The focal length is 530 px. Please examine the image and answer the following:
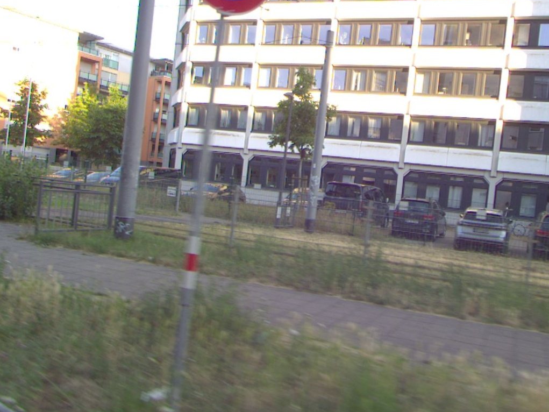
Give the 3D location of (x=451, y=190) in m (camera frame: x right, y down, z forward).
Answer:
(11.78, -0.99, 34.39)

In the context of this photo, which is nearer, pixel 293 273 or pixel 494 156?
pixel 293 273

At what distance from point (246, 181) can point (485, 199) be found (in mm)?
17428

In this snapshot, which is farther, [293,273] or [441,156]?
[441,156]

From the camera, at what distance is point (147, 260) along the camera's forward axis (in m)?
8.55

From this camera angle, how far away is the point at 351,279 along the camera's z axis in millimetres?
7304

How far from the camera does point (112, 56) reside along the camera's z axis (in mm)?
75194

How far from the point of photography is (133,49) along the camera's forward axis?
9659mm

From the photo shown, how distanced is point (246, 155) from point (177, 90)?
1095 centimetres

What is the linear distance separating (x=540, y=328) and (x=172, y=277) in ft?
15.9

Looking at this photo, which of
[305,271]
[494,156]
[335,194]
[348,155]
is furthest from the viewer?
[348,155]

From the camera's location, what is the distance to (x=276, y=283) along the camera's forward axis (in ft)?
25.2

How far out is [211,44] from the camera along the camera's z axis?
307cm

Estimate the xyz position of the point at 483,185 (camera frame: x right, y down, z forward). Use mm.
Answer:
(13521, -1275, 33201)

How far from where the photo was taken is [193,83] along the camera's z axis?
43303 millimetres

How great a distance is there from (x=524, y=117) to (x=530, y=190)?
4.42 m

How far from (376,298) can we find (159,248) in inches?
170

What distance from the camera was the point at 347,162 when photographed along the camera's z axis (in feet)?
122

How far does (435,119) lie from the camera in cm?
3459

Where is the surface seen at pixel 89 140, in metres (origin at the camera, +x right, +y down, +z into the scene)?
(-15.98, -5.50, 47.86)

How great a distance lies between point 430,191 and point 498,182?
4408mm

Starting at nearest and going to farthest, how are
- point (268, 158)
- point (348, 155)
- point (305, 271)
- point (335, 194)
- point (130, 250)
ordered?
point (305, 271)
point (130, 250)
point (335, 194)
point (348, 155)
point (268, 158)
